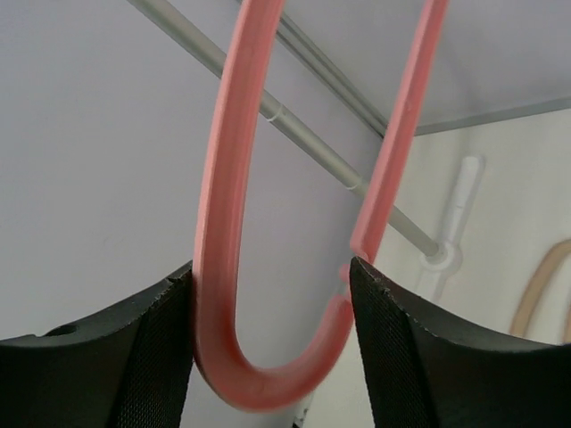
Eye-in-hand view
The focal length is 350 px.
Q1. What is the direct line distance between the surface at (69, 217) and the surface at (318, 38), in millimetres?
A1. 520 mm

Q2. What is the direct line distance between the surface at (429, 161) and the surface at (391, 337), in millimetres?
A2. 655 mm

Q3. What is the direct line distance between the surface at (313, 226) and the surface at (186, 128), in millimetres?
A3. 310 mm

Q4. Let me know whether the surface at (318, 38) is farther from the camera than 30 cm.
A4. yes

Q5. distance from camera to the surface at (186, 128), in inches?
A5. 22.0 in

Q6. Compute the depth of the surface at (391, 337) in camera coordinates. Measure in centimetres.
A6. 9.2 cm

